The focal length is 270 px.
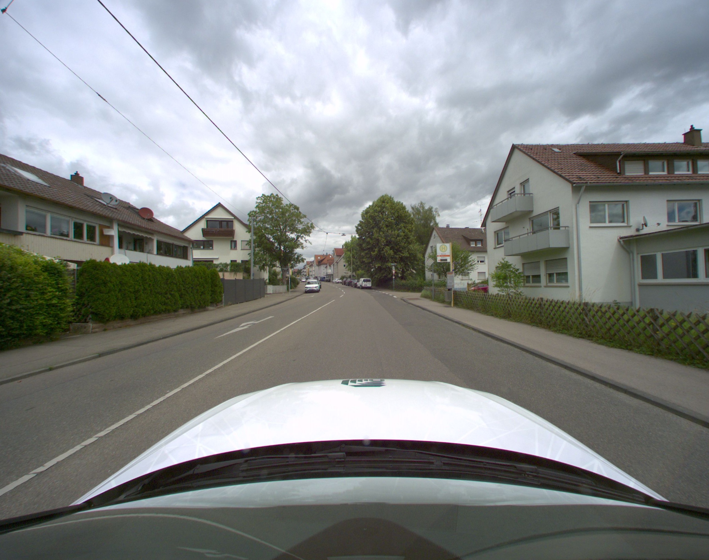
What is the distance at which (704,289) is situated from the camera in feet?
36.5

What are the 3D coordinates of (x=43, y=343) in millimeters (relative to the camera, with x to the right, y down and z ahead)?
(-8992, 1825, 7541)

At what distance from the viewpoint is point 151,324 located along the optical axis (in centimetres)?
1072

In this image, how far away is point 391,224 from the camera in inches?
1713

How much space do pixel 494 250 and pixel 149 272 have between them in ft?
75.2

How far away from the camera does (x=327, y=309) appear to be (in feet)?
46.4

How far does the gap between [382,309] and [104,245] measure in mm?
18262

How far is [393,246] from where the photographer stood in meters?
42.7

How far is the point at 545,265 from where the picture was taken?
53.3 feet

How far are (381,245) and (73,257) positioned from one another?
33.8m

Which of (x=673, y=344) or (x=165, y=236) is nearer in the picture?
(x=673, y=344)

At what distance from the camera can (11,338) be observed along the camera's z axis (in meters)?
7.13

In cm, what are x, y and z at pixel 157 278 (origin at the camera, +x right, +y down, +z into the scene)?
(-909, 0, 1197)

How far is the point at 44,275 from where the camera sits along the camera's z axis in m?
7.72

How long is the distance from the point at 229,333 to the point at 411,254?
1544 inches

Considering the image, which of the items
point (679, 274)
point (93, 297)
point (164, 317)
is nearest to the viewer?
point (93, 297)

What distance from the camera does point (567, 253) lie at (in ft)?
47.5

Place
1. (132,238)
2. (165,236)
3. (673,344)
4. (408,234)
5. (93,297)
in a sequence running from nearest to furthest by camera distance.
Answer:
(673,344), (93,297), (132,238), (165,236), (408,234)

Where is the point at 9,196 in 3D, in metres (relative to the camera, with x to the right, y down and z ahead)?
(-16.52, -3.83, 12.54)

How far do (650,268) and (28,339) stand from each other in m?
25.8

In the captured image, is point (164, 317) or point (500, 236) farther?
point (500, 236)

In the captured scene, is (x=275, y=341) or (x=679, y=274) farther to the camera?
(x=679, y=274)

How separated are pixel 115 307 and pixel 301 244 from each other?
942 inches
